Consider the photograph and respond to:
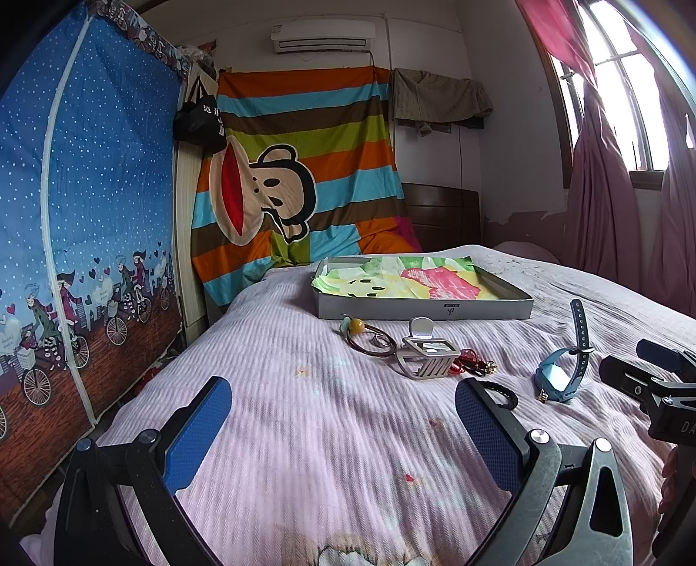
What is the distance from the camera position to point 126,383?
64.9 cm

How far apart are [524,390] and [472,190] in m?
1.947

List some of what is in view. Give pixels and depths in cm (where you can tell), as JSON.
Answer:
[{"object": "black braided hair tie", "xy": [504, 394]}, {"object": "pink ribbed bedspread", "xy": [304, 435], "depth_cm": 15.5}, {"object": "light blue watch", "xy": [561, 376], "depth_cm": 21.5}, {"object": "shallow grey tray", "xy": [424, 307], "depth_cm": 34.2}, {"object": "yellow bead", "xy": [357, 327], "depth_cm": 29.9}]

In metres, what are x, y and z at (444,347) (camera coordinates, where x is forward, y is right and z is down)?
(0.253, 0.101, 0.044)

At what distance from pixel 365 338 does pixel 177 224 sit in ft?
4.171

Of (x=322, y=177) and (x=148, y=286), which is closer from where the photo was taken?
(x=148, y=286)

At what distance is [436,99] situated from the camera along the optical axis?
1.451 meters

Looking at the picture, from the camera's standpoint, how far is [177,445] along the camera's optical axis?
0.062 m

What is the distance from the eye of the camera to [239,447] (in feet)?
0.442

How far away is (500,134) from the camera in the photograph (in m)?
1.376

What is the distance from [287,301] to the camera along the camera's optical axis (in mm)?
372

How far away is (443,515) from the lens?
0.347ft

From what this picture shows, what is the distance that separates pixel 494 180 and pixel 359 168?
3.242ft

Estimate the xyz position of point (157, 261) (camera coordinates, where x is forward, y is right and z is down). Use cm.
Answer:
(86.3, -73.6, -16.8)

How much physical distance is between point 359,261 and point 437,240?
4.607ft

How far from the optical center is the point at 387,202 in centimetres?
157.8

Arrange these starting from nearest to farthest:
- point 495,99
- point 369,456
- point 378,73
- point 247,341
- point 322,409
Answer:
point 369,456 → point 322,409 → point 247,341 → point 495,99 → point 378,73

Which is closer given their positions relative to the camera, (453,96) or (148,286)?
(148,286)
